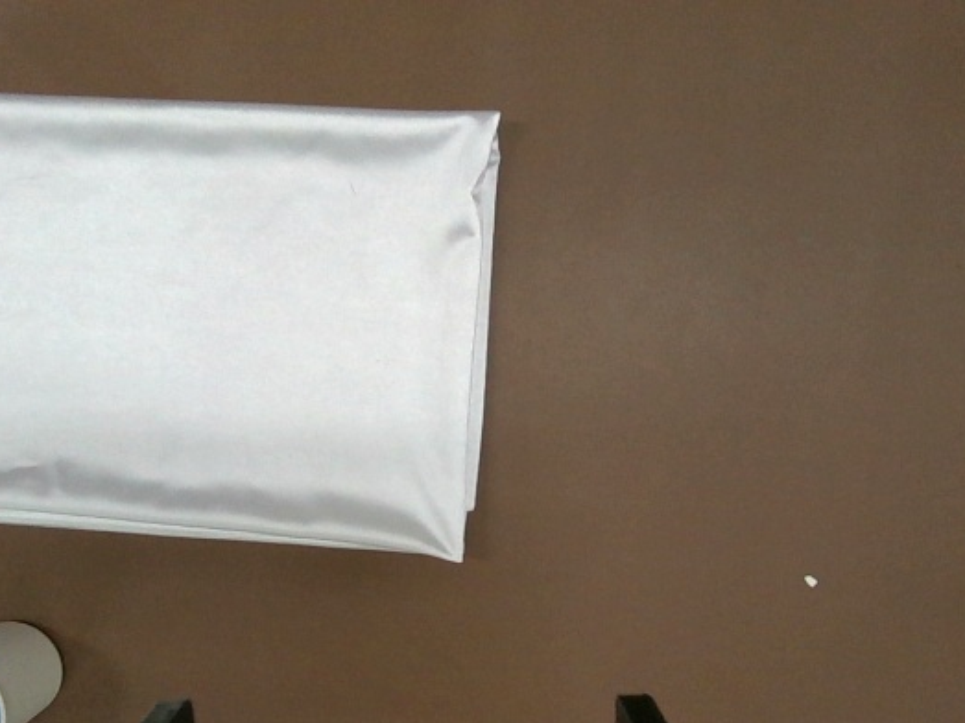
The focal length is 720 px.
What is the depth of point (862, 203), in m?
0.543
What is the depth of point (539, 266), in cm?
56.4
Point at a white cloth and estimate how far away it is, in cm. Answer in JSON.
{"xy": [161, 318], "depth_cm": 58.3}
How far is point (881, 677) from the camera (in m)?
0.584
